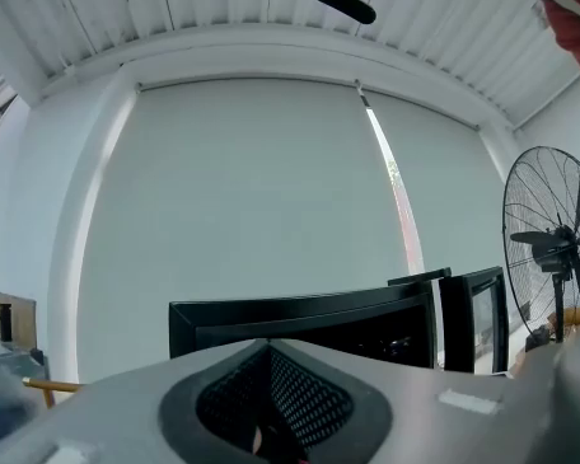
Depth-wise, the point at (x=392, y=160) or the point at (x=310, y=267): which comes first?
The point at (x=310, y=267).
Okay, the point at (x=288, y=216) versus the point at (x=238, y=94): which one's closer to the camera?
The point at (x=288, y=216).
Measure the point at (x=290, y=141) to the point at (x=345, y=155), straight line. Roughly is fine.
About 32 cm.
